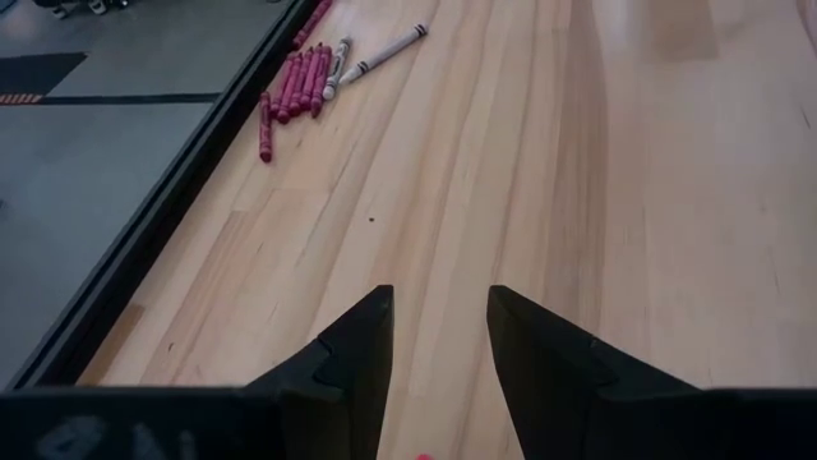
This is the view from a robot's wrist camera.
If I rotate the picture 90 degrees clockwise, is the gripper below or above the pink crayon @ (315, 55)?
a. above
b. below
Answer:
b
After a horizontal flip of this photo, the red crayon @ (285, 116) would be on which side of the gripper: left or right?
a. right
b. left
Answer:
a
If the gripper pushed the red crayon @ (285, 116) sideways away from itself, which way would the red crayon @ (285, 116) slide, left or right, from the camera's view?
a. left
b. right
Answer:
a
